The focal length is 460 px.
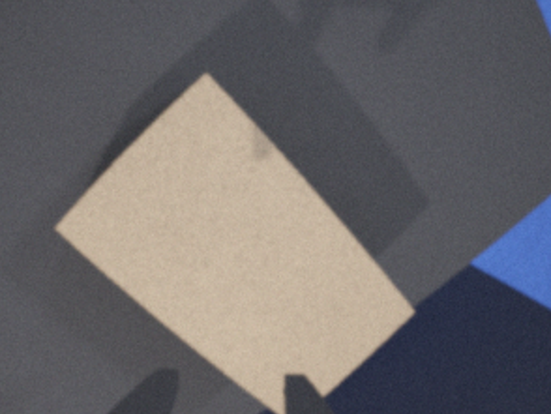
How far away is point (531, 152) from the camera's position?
41.8 centimetres

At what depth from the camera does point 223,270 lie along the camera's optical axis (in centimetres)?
26.0

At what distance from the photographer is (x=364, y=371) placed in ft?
2.824

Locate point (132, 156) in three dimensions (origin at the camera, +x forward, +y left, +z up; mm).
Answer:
(234, 76, 28)

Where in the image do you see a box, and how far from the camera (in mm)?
[235, 250], 259 mm

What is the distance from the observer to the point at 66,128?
0.309 metres

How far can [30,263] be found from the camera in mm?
321

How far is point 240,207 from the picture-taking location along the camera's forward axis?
25.5 centimetres

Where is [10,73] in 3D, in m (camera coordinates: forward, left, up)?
(0.290, 0.193, 0.104)

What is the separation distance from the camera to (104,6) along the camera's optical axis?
0.979 feet

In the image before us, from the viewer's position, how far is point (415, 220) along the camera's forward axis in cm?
39.7

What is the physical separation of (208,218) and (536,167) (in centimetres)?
35.7
